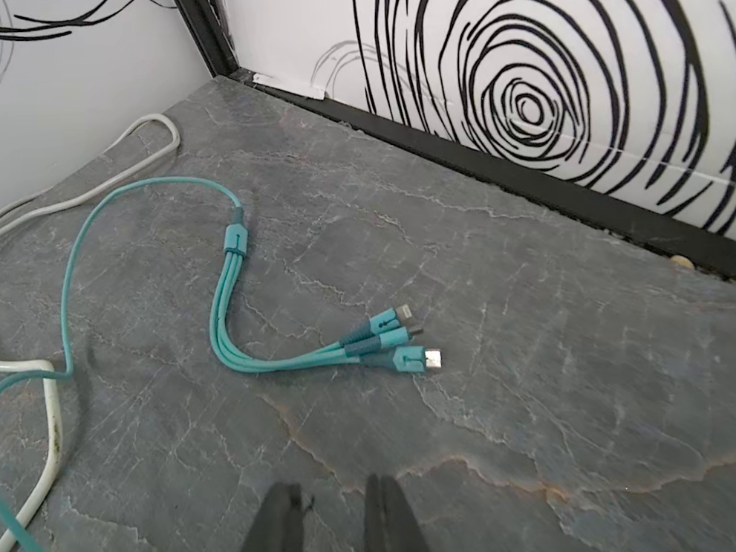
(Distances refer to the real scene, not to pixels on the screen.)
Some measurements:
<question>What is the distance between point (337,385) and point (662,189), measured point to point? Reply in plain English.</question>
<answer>~19.9cm</answer>
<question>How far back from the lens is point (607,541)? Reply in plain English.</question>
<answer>18.2cm or so.</answer>
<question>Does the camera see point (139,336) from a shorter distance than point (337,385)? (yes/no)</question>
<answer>No</answer>
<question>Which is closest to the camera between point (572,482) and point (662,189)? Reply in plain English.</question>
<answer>Point (572,482) is in front.</answer>
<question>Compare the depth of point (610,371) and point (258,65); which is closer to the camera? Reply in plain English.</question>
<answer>Point (610,371).</answer>
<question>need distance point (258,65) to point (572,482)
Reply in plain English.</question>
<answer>Estimated: 52.4cm.</answer>
